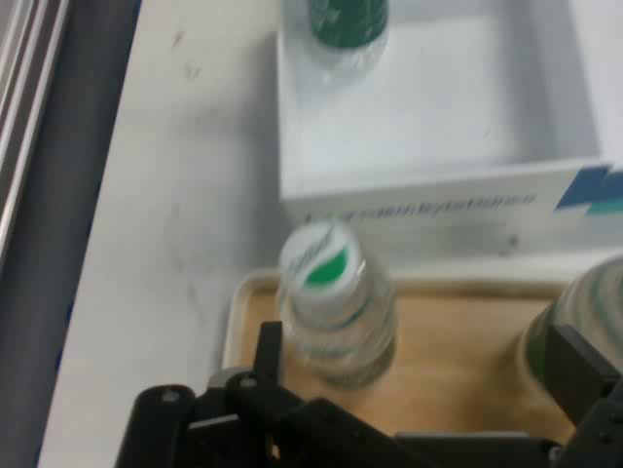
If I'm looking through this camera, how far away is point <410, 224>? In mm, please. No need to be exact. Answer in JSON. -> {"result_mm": 420}
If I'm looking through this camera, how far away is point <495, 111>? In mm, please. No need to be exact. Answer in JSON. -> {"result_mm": 458}
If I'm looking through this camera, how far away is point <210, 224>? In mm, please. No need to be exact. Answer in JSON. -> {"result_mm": 457}
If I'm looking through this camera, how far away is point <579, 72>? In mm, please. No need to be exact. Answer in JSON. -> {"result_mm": 395}
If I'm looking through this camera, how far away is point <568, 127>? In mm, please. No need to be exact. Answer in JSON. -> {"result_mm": 417}
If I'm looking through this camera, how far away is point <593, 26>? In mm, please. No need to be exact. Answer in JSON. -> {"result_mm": 453}
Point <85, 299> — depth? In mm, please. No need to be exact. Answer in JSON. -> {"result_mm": 449}
